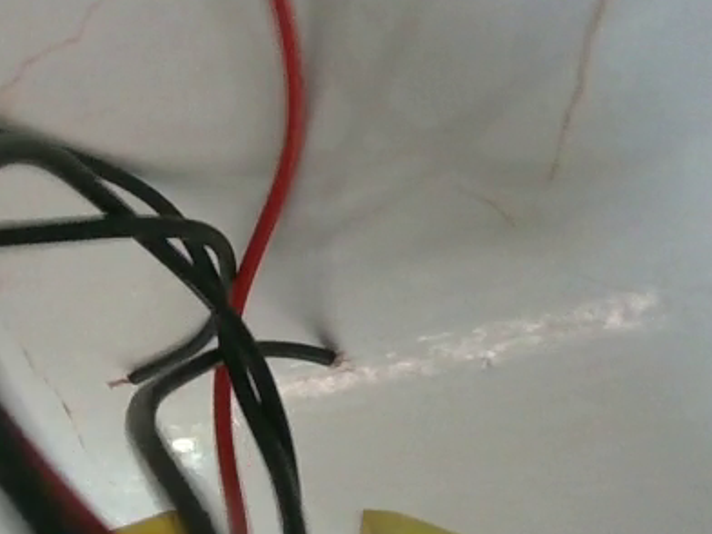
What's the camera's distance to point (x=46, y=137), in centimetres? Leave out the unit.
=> 13.5
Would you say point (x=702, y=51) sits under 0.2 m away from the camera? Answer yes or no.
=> yes
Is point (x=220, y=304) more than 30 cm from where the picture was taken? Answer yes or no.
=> no
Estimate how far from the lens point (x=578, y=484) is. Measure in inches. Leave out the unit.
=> 5.6
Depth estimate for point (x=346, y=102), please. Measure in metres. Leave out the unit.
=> 0.121
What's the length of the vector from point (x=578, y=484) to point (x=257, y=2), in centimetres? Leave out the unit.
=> 10.7
